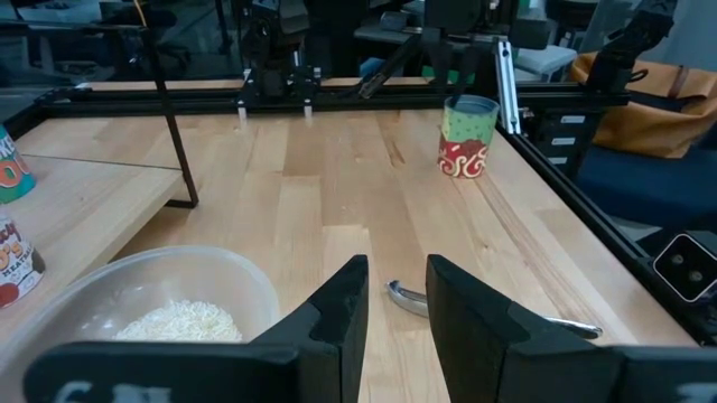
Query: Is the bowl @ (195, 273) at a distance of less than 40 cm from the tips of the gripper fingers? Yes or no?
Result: yes
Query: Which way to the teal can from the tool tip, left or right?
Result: left
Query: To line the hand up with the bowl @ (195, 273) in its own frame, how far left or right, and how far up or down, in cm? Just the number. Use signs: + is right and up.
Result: -13.7, -8.6
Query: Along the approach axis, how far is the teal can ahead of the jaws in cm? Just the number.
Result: 21.2
